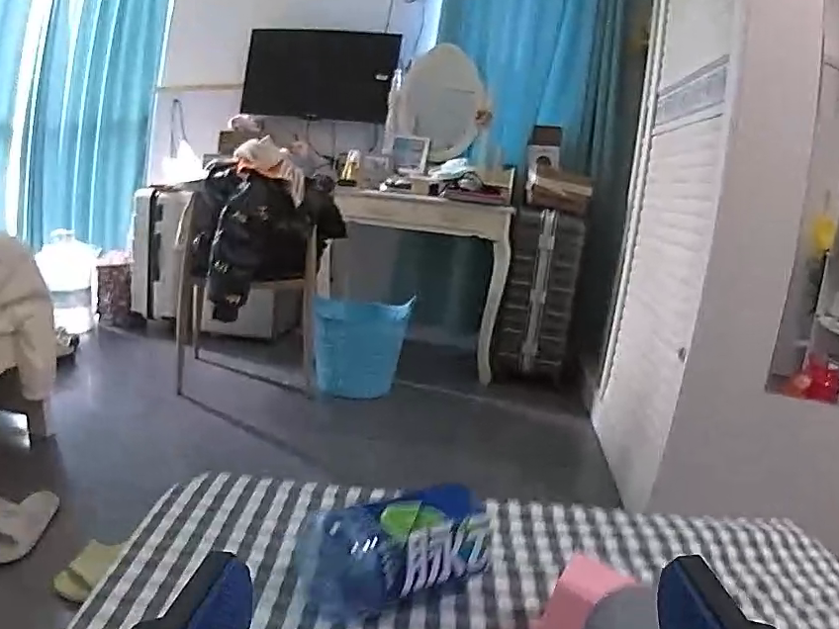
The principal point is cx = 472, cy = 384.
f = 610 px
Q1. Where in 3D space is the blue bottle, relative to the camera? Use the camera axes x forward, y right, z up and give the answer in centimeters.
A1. (34.1, -3.2, -8.5)

